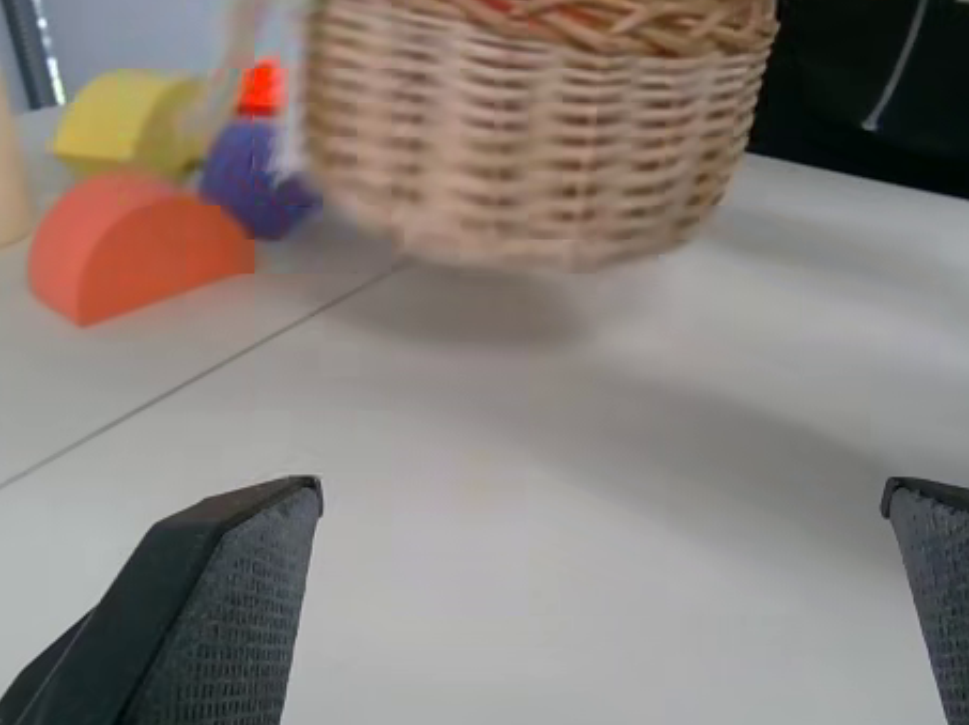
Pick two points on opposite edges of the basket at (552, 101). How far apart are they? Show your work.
Actual size ≈ 15.8 cm
Opposite edges: (302, 101), (756, 101)
Size in the image = 756 − 302 = 454 px
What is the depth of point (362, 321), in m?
0.40
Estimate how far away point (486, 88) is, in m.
0.26
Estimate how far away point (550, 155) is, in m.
0.27
